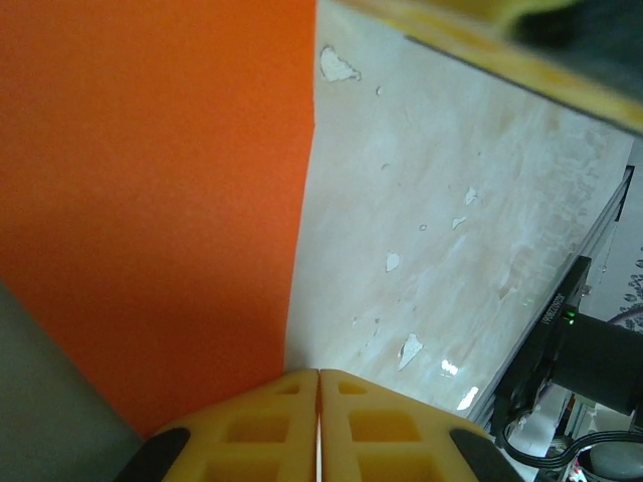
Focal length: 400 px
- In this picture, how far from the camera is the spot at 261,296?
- 0.08 m
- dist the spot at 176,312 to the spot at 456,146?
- 0.09 m
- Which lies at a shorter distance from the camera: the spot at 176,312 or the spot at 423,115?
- the spot at 176,312
